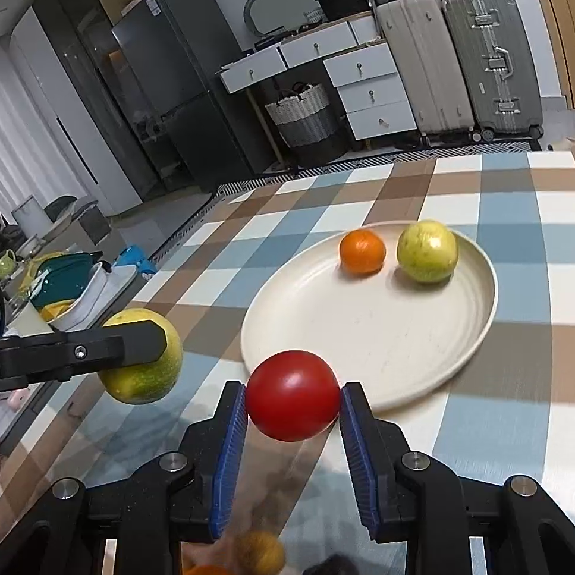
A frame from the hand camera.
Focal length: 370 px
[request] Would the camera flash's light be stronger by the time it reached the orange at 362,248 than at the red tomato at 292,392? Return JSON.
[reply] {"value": "no"}
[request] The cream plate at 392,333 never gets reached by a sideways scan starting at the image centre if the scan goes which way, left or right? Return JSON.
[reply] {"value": "left"}
